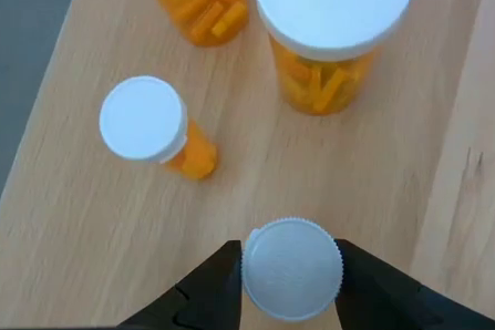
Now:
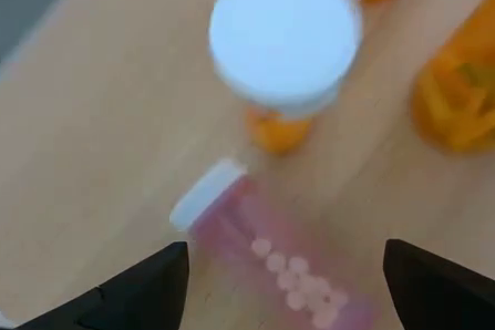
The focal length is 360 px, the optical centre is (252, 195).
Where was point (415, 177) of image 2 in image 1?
[303, 144]
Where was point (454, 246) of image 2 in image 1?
[349, 181]
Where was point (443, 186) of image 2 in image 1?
[324, 142]
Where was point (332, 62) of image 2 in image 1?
[168, 103]
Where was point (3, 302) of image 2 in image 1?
out of view
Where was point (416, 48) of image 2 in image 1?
[269, 56]
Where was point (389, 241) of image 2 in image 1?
on the gripper
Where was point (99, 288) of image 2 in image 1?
on the gripper
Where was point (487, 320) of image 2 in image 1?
on the gripper
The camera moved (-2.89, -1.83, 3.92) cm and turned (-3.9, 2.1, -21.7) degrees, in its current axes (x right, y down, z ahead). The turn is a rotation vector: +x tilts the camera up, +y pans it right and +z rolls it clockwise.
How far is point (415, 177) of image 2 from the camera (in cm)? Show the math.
In image 1: (303, 144)
Lens distortion: small
Without the rotation = (303, 144) rotated by (3.9, -2.1, 21.7) degrees = (310, 140)
Parallax in x = 310 − 415 = -105 px
Pixels from centre = 310 − 252 = 58 px
Depth = (focal length × move right − pixels from centre × move ahead) ÷ parallax = (360 × (-2.89) − 58 × 3.92) ÷ (-105) = (-1040.4 − 227.36) ÷ (-105) = -1267.76 ÷ (-105) = 12.1 cm
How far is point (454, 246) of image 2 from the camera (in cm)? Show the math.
In image 1: (349, 181)
Lens distortion: small
Without the rotation = (349, 181) rotated by (3.9, -2.1, 21.7) degrees = (338, 191)
Parallax in x = 338 − 454 = -116 px
Pixels from centre = 338 − 252 = 86 px
Depth = (focal length × move right − pixels from centre × move ahead) ÷ parallax = (360 × (-2.89) − 86 × 3.92) ÷ (-116) = (-1040.4 − 337.12) ÷ (-116) = -1377.52 ÷ (-116) = 11.9 cm
